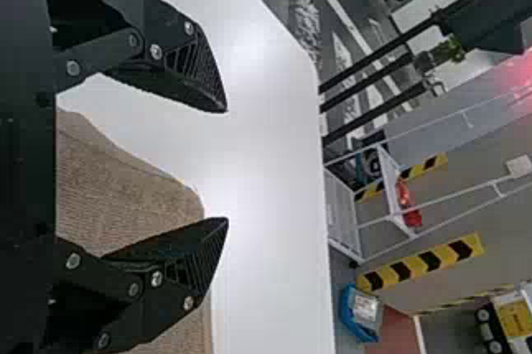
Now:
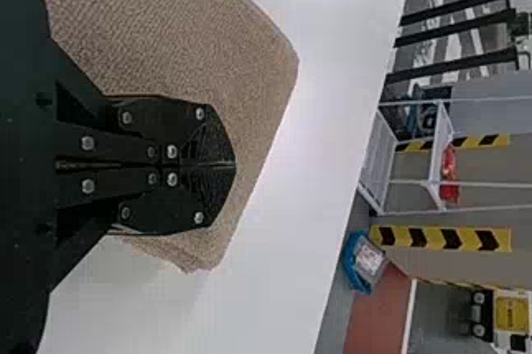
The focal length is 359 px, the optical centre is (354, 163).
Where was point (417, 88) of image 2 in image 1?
[354, 140]
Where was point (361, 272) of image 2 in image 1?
[362, 322]
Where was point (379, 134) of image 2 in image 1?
[335, 189]
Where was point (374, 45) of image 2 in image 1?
[304, 109]
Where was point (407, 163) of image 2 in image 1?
[369, 209]
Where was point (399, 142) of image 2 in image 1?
[355, 192]
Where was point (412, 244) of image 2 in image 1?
[399, 279]
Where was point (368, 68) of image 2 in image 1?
[305, 126]
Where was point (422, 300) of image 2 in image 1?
[430, 335]
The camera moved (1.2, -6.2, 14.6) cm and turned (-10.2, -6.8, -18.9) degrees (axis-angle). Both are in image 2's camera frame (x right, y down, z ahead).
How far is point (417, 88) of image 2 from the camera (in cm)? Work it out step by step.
Same point in image 1: (354, 140)
Lens distortion: small
Without the rotation = (354, 140) rotated by (10.2, 6.8, 18.9) degrees = (415, 83)
Parallax in y = 83 - 88 = -5 px, too small to triangulate
Estimated depth ≈ 259.6 cm
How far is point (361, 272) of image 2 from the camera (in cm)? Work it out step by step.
Same point in image 1: (362, 322)
Lens distortion: small
Without the rotation = (362, 322) rotated by (10.2, 6.8, 18.9) degrees = (363, 253)
Parallax in y = 253 - 272 = -19 px
Pixels from centre = 253 - 163 = 90 px
Depth = (focal length · move down - pixels from centre · move ahead) / parallax = (359 · (-6.2) - 90 · 14.6) / (-19) = (-2225.8 - 1314) / (-19) = -3539.8 / (-19) = 186.3 cm
